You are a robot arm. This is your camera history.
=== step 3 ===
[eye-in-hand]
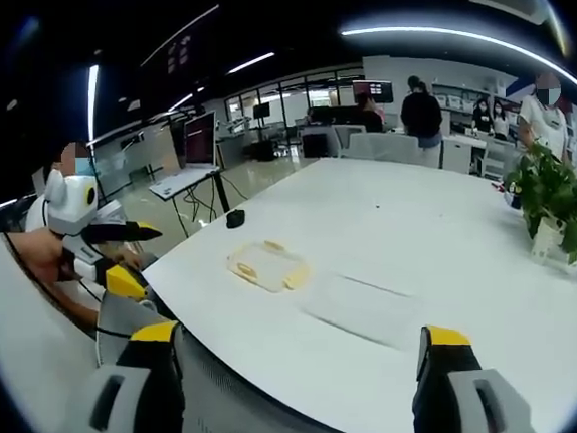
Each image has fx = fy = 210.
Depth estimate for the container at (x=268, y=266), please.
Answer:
About 18.5 inches.
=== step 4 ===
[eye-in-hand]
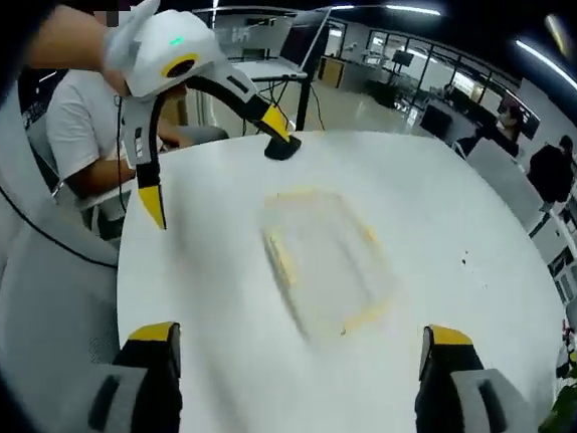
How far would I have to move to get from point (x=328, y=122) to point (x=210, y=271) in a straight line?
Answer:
About 106.4 inches.
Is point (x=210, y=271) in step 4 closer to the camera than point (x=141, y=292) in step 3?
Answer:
Nope.
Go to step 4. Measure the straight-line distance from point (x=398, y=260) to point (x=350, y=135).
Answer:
About 17.0 inches.
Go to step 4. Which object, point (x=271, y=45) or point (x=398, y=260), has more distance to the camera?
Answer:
Point (x=271, y=45).
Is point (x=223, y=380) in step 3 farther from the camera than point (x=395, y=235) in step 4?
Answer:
Nope.
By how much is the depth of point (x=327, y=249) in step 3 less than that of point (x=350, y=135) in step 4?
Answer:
4.0 inches.
